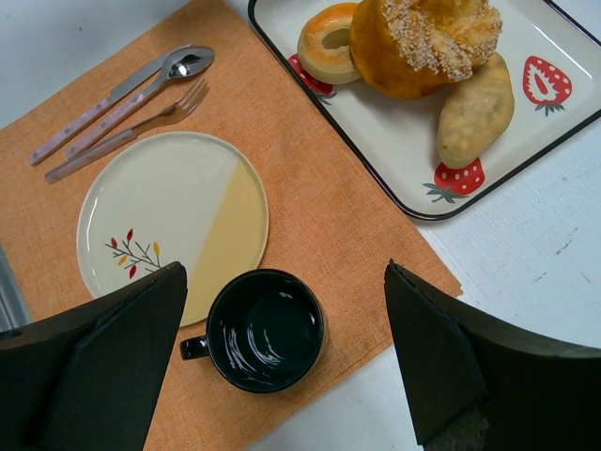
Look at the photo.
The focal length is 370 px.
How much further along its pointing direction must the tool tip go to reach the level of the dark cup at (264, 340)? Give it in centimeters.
5.4
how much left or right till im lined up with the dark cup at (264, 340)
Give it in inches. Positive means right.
-1.1
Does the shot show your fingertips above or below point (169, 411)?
above
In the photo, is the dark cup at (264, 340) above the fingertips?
no
